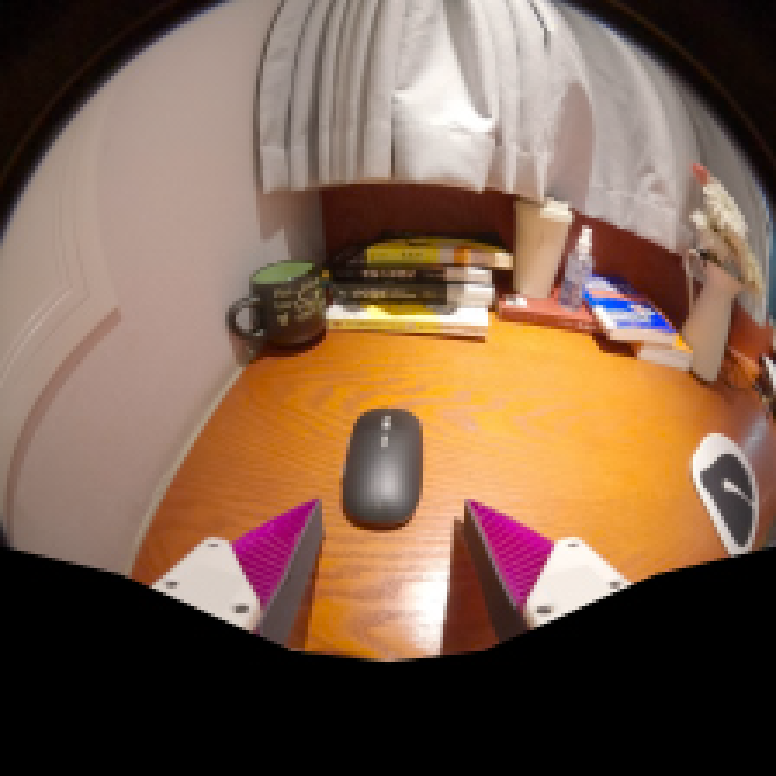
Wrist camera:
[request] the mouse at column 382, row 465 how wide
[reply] Approximately 5.3 centimetres
